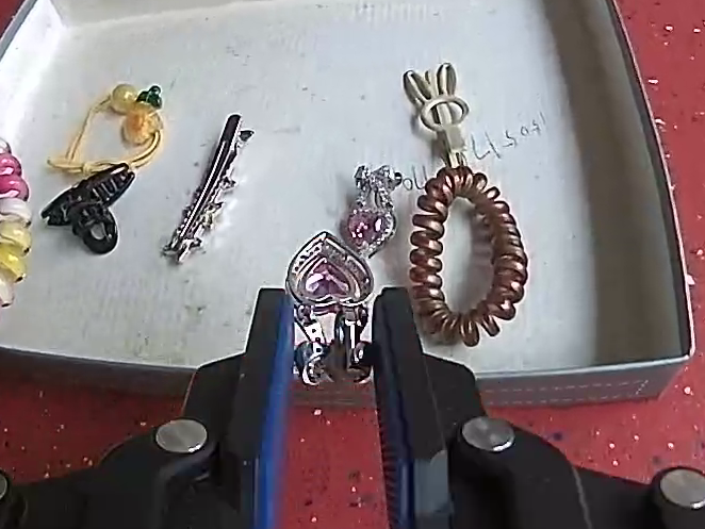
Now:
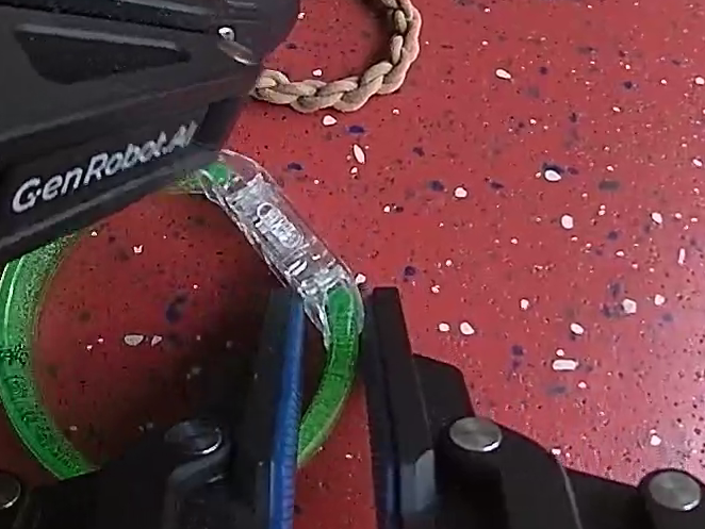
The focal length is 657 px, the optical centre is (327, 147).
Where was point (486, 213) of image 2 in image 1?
out of view
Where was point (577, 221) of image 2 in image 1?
out of view
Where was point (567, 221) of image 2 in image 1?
out of view
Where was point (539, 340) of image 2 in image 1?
out of view
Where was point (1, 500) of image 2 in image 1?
on the gripper
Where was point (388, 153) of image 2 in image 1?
out of view
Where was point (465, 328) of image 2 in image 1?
out of view
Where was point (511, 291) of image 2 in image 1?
out of view
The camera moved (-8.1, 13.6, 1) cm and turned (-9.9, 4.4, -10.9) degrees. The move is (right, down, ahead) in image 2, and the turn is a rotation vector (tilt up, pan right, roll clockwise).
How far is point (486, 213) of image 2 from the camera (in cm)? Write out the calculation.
Match in image 1: out of view, so can't triangulate
Estimated depth ~ 14.1 cm
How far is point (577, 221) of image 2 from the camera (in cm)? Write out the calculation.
Match in image 1: out of view, so can't triangulate
Estimated depth ~ 13.9 cm
